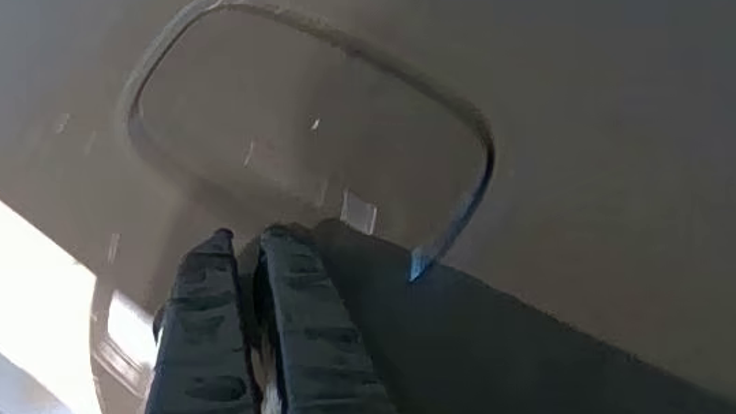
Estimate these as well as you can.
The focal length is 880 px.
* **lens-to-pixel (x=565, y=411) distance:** 14.7 cm
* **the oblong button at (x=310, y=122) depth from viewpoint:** 16.7 cm
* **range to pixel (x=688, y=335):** 14.4 cm
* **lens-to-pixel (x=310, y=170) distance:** 16.4 cm
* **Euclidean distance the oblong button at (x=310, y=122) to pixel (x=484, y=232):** 3.8 cm
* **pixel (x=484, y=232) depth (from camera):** 15.7 cm
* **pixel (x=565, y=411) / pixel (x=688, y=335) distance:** 2.2 cm
